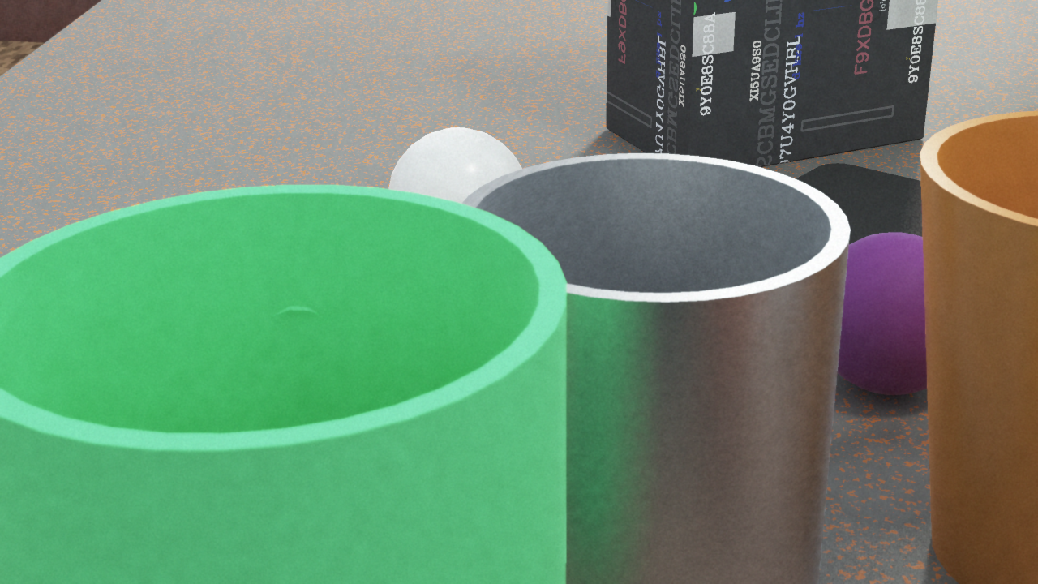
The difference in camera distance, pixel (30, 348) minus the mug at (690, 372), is -52 millimetres.
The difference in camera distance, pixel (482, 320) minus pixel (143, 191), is -305 millimetres.
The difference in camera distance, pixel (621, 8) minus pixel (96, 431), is 380 millimetres.
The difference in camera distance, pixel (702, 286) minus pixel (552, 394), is 132 millimetres.
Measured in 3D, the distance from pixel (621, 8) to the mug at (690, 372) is 310 millimetres.
